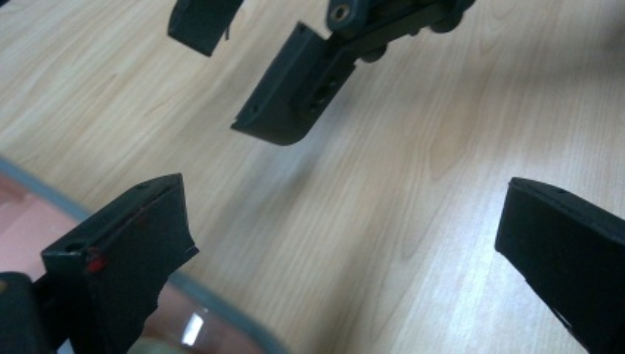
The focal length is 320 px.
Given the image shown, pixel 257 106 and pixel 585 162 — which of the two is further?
pixel 585 162

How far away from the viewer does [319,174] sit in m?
0.221

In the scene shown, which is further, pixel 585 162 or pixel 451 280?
pixel 585 162

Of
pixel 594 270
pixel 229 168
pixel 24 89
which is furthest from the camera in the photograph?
pixel 24 89

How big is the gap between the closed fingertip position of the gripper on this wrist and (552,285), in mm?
63

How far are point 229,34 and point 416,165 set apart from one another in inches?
7.99

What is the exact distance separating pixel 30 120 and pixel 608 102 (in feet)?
1.480

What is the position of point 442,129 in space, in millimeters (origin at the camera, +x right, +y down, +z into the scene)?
(95, -34, 229)

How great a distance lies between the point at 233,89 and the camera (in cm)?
26.2

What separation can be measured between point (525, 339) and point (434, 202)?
86 millimetres

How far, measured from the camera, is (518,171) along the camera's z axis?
21.0cm

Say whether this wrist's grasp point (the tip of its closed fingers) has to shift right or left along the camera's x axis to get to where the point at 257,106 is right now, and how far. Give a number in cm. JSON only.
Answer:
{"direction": "left", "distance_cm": 2.8}

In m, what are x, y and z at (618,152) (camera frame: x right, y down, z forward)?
(0.205, -0.016, 0.211)

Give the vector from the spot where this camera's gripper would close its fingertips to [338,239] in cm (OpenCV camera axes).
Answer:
(0.6, 3.3, 8.7)

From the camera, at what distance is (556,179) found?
20.6 centimetres

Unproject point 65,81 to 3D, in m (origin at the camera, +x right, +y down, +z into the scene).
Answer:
(-0.218, -0.084, 0.282)

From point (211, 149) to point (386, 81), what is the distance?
0.478 feet

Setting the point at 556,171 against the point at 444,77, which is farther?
the point at 444,77

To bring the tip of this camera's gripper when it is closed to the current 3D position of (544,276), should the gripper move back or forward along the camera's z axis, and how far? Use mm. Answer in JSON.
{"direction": "back", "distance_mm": 36}

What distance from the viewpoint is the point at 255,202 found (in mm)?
215

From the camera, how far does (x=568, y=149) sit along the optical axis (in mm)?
215

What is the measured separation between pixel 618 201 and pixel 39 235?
37.6cm

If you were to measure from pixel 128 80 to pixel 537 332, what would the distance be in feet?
1.124

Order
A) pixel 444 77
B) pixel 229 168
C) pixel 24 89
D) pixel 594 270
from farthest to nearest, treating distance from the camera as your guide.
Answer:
1. pixel 24 89
2. pixel 444 77
3. pixel 229 168
4. pixel 594 270

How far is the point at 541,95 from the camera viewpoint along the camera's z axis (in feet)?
0.773

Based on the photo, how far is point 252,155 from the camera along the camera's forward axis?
0.761ft

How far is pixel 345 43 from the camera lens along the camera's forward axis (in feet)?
0.320
